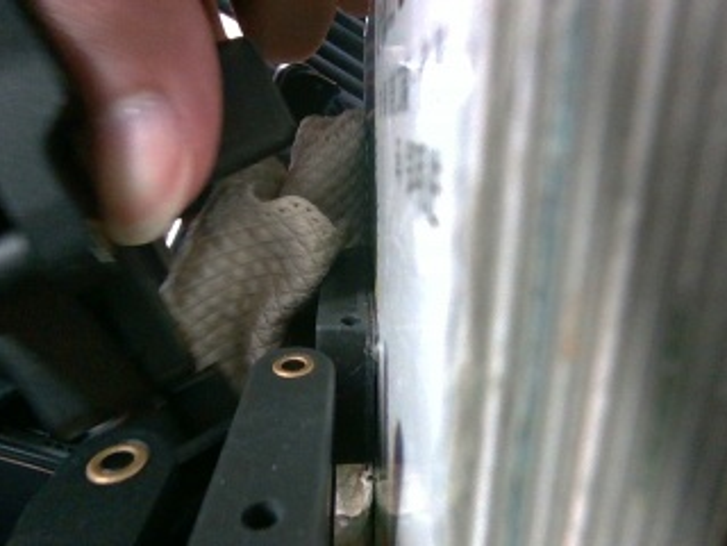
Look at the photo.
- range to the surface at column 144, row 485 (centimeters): 6.1
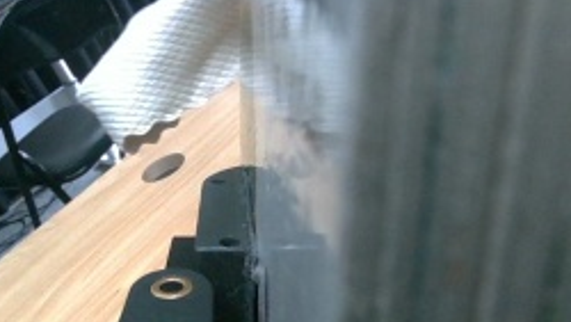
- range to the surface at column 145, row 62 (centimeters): 19.9
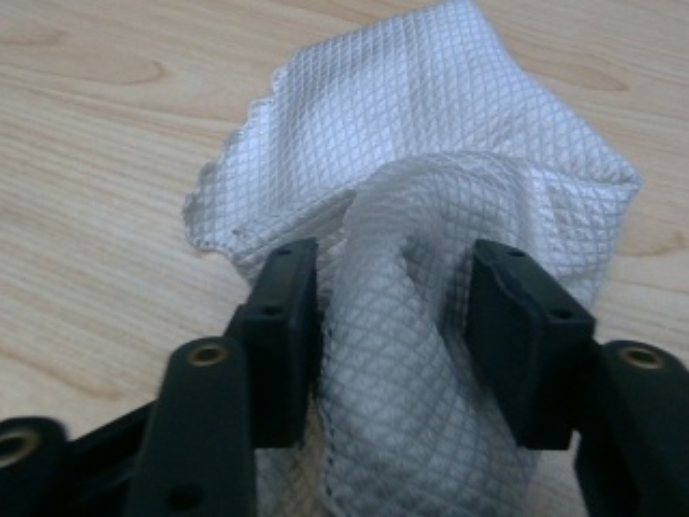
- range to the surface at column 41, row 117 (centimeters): 14.5
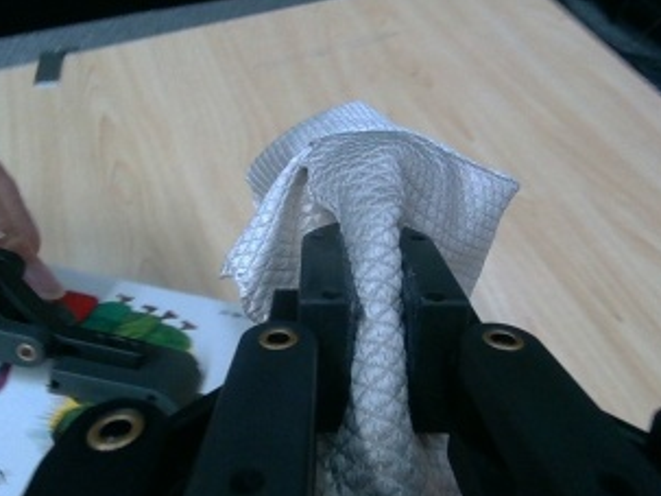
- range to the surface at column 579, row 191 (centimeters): 37.7
